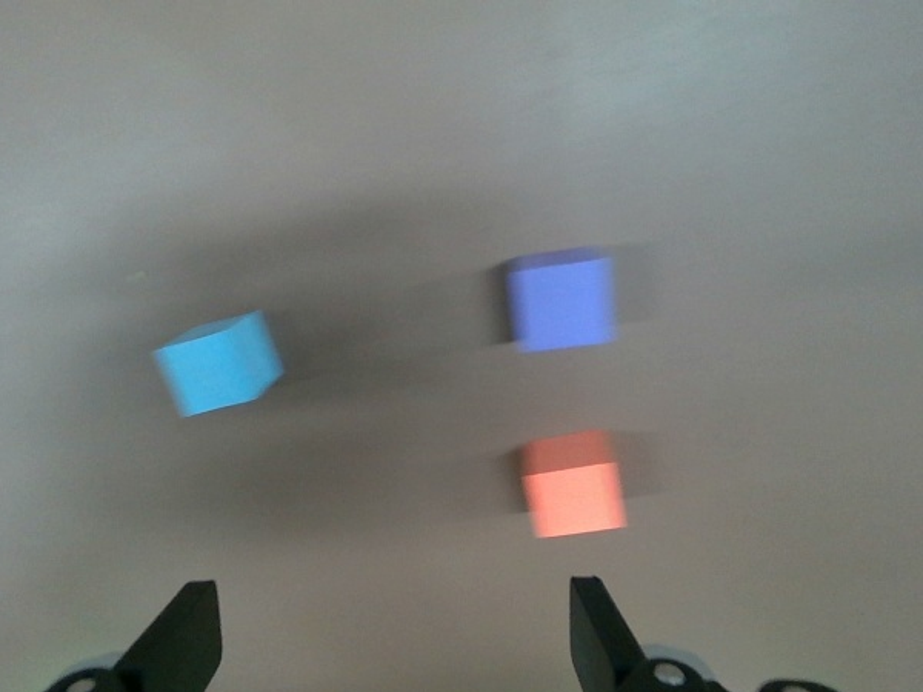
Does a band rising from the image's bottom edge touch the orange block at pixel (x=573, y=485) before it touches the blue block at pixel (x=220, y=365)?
yes

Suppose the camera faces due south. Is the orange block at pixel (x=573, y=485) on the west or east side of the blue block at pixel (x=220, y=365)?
west

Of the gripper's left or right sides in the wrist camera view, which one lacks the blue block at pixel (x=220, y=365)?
right

